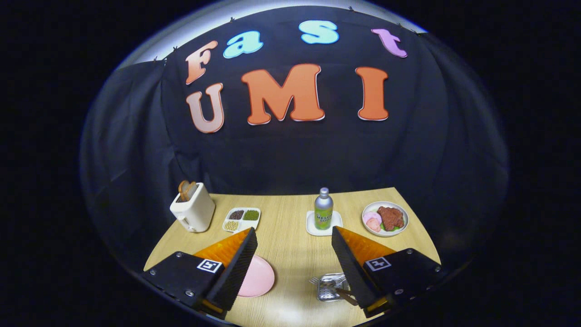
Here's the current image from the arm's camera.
Q: From the camera, how far is the pink plate at x=259, y=278?
[a] 301 millimetres
[b] 554 millimetres
A: [a] 301 millimetres
Q: What's the spatial distance between the green-labelled metal bottle at x=323, y=210 and the pink plate at x=259, y=278?
[a] 305 millimetres
[b] 448 millimetres
[c] 208 millimetres
A: [a] 305 millimetres
Q: the depth at the surface at x=204, y=192?
[a] 264 millimetres
[b] 545 millimetres
[c] 379 millimetres
A: [b] 545 millimetres
